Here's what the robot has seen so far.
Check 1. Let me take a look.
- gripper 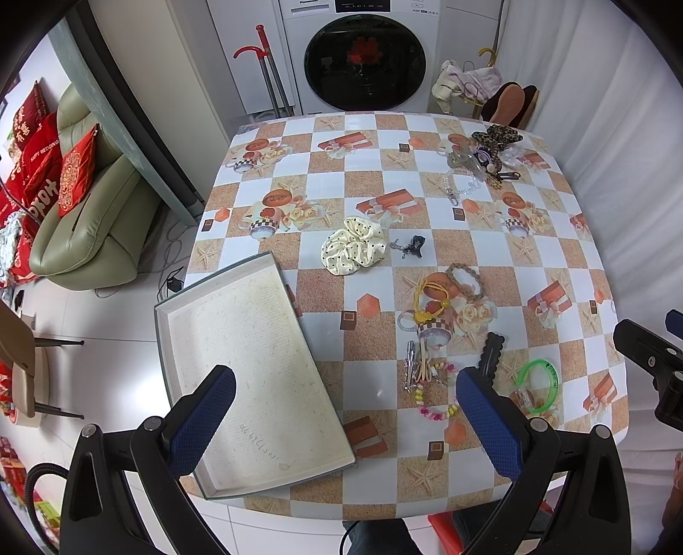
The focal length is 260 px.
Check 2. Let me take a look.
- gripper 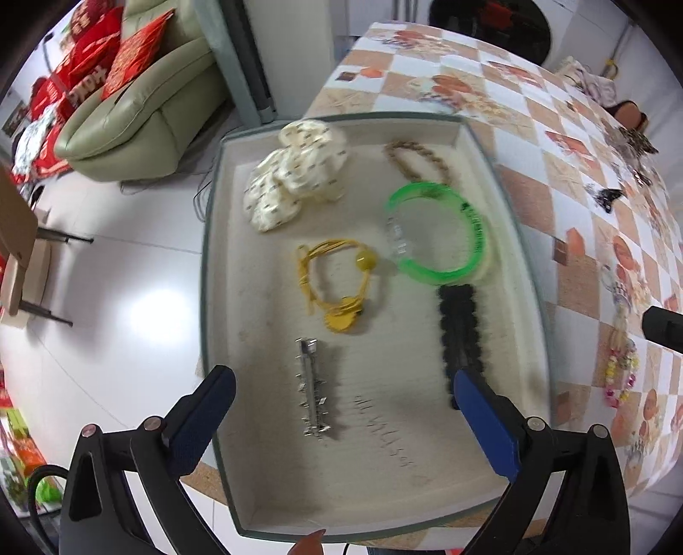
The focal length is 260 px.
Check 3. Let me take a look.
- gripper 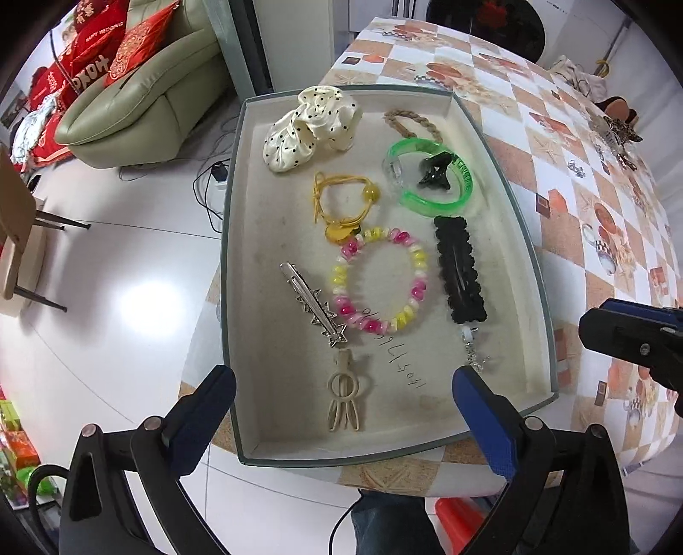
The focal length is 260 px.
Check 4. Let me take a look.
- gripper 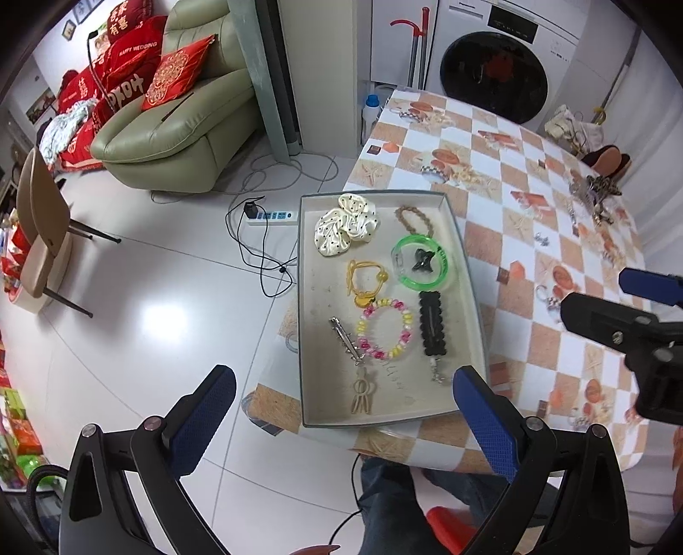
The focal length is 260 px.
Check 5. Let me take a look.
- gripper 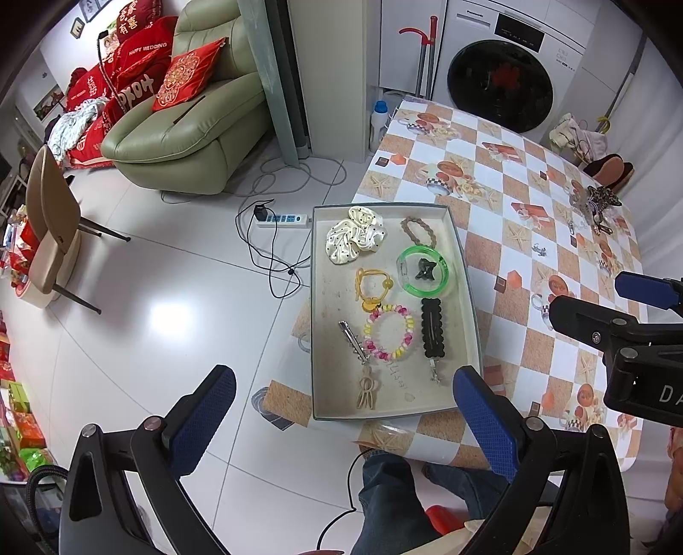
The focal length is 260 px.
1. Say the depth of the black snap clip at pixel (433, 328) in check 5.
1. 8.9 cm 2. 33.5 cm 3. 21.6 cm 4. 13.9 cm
2
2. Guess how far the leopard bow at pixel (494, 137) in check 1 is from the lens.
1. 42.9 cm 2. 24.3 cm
1
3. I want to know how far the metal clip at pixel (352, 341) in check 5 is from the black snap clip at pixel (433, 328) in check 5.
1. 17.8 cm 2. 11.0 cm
2
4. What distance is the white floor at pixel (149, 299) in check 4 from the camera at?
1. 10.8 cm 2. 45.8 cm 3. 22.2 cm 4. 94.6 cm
4
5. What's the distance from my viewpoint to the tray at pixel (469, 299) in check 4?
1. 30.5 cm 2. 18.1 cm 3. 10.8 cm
1
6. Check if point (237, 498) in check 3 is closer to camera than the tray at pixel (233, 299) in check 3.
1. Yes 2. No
2
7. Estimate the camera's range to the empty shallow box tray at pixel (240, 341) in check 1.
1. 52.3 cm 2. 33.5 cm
2
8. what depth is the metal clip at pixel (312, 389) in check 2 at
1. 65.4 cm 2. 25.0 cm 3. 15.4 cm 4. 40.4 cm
3
